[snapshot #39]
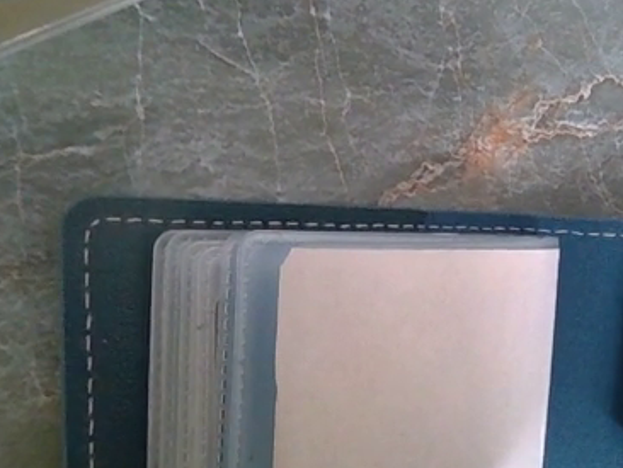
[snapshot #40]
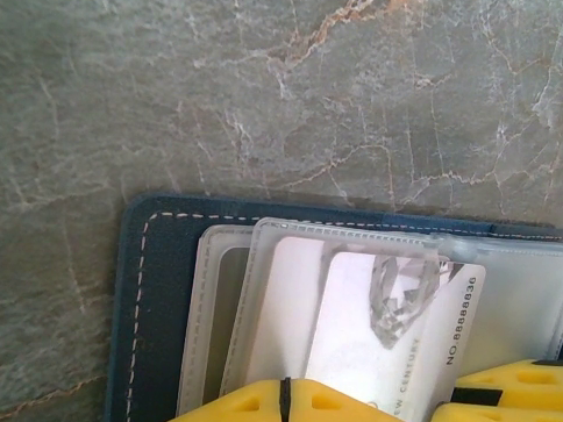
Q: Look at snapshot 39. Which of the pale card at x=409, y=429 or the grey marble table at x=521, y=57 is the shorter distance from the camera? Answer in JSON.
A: {"value": "pale card"}
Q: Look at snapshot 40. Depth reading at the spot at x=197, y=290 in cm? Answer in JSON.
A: {"value_cm": 8.3}
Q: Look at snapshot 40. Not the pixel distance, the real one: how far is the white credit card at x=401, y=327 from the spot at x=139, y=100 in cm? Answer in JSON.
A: {"value_cm": 7.9}
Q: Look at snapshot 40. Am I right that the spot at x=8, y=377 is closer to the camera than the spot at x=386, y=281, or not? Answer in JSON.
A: {"value": true}
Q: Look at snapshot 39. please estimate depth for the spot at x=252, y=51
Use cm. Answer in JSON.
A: {"value_cm": 10.7}
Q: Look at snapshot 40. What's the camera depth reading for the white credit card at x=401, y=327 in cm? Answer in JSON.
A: {"value_cm": 11.1}
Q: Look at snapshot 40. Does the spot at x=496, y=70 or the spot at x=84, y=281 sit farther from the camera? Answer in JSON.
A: {"value": "spot at x=496, y=70"}
